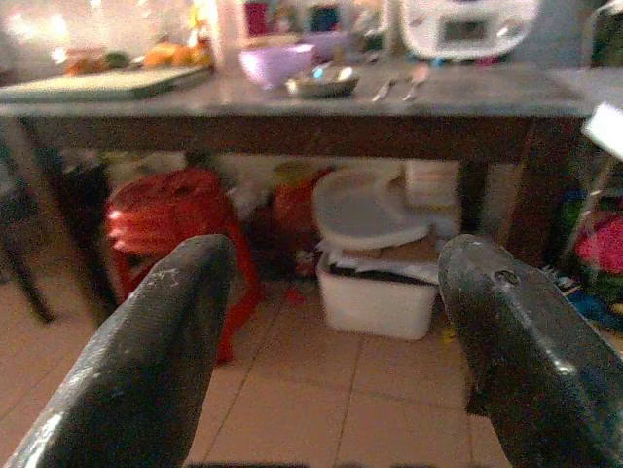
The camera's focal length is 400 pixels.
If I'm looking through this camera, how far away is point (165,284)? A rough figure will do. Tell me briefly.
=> The estimated depth of point (165,284) from the camera is 7cm.
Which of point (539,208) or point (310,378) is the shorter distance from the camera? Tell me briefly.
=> Of point (539,208) and point (310,378), the camera is closer to point (539,208).
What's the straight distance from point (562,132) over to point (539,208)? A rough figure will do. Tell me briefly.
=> The distance of point (562,132) from point (539,208) is about 11cm.
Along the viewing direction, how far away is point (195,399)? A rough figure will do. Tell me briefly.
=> Point (195,399) is at a depth of 7cm.
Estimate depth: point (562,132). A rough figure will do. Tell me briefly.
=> From the lens, point (562,132) is about 54cm away.
